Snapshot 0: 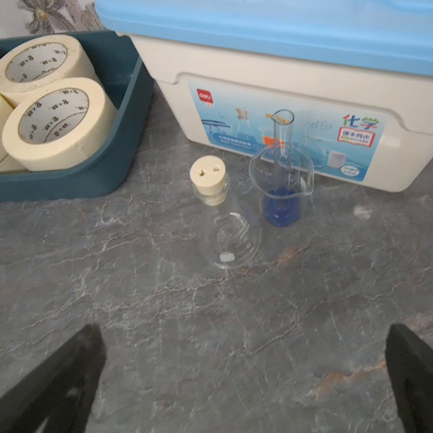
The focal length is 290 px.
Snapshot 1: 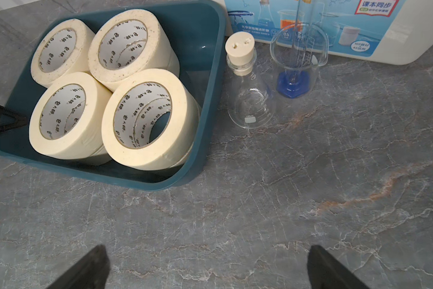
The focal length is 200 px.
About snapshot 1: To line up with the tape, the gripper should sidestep left.
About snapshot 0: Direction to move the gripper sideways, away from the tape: right.
